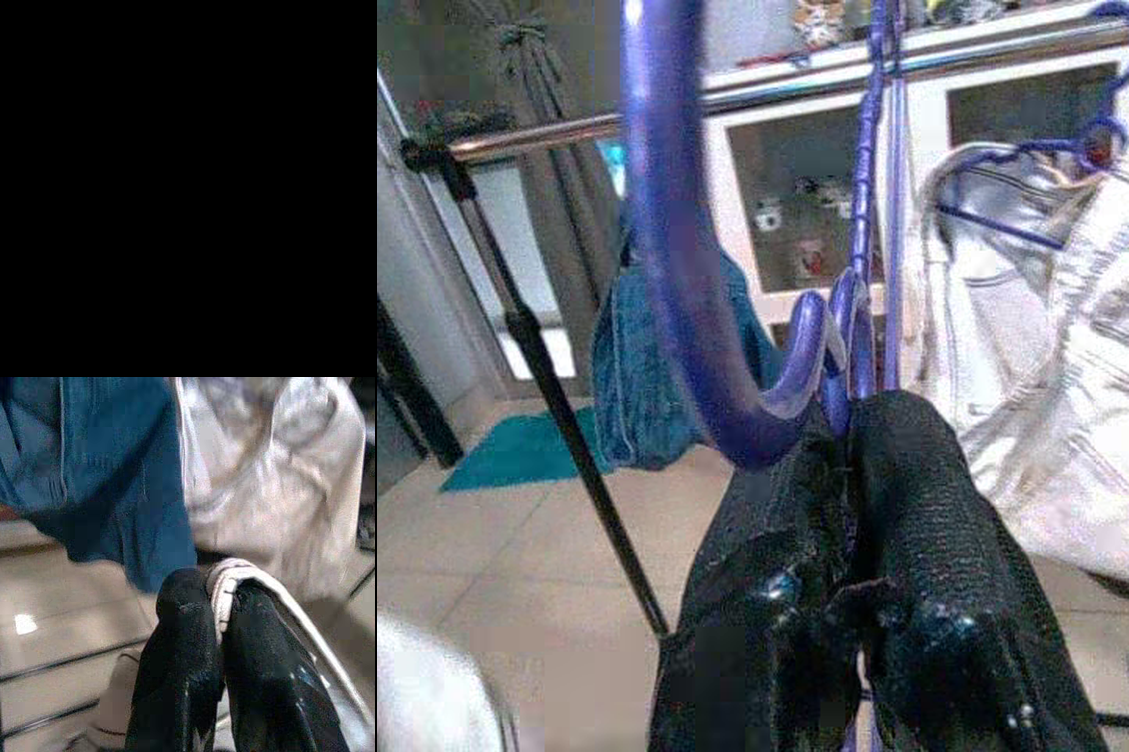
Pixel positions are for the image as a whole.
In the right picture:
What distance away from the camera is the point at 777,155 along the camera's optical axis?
39.69 inches

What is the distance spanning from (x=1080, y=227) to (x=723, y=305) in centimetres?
41.3

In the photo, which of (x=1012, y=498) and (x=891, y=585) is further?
(x=1012, y=498)

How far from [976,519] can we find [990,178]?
48.7 cm

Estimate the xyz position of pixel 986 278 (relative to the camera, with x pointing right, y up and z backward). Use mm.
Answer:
(200, 84, -526)

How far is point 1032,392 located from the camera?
47.8 centimetres

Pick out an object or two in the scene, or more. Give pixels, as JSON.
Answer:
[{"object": "purple wire hanger", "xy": [670, 266]}]

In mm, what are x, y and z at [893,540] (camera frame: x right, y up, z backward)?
(14, -17, -64)

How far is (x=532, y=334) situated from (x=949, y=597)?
26.86 inches

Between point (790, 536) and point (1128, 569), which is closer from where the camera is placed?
point (790, 536)

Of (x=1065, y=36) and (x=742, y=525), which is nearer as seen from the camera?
(x=742, y=525)

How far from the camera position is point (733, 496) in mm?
73

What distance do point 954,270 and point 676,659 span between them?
0.522 meters

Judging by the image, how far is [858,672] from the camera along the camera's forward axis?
63mm

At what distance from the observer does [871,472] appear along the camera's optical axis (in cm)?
7.4

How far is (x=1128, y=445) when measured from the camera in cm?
43.3

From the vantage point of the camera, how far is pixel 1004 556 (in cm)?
6.2

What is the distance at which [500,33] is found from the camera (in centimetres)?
132.3
